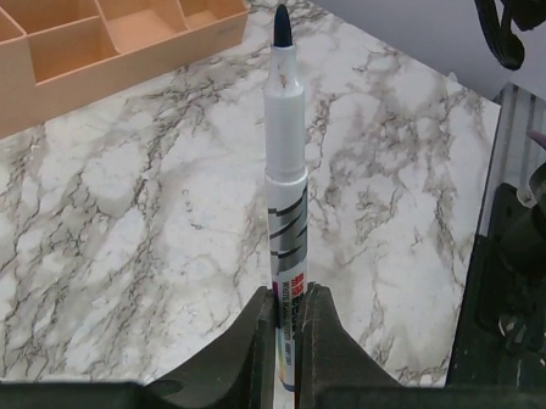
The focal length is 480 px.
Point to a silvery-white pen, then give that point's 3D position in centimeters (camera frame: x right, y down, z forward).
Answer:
(284, 173), at (0.3, -0.7, 10.7)

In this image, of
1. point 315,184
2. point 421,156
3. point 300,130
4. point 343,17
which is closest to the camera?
point 300,130

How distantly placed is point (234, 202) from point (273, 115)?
13.37 inches

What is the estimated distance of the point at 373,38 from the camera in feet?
2.139

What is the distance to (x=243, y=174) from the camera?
1.502ft

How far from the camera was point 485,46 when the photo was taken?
2.103 ft

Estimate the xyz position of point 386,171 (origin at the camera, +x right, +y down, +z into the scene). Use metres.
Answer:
(0.123, -0.036, 0.511)

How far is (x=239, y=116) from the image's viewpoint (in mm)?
501

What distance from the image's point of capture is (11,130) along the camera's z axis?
41.6 cm

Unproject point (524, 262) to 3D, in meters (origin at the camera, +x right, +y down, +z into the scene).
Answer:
(0.248, 0.057, 0.448)

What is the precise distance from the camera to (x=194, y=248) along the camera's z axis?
0.398 meters

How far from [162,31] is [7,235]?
25.9cm

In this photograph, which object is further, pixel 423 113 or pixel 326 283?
pixel 423 113

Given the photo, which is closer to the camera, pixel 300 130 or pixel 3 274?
pixel 300 130

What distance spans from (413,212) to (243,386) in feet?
1.442

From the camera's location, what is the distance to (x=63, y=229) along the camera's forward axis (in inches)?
15.00

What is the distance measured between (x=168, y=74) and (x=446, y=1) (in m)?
0.374

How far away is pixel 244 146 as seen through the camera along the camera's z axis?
478mm

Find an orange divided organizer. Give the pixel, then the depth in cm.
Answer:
[78,27], 42.9 cm
